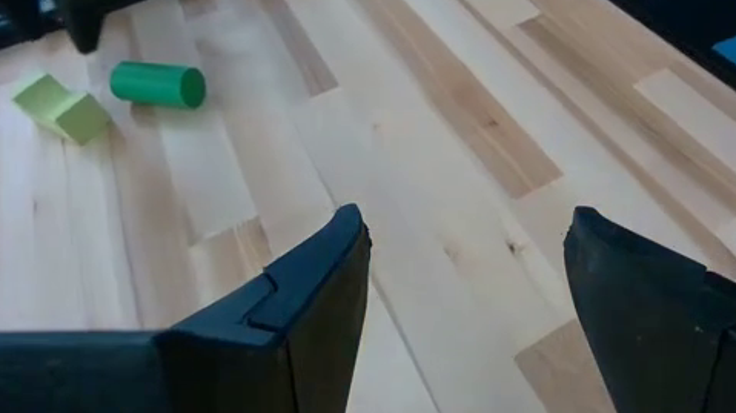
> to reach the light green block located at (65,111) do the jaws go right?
No
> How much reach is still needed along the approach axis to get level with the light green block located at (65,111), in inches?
I'd say 9 inches.
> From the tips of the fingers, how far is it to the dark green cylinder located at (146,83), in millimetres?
Approximately 329 millimetres.
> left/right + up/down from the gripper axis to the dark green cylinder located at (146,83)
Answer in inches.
Move the gripper 8 inches to the left and 1 inch down.
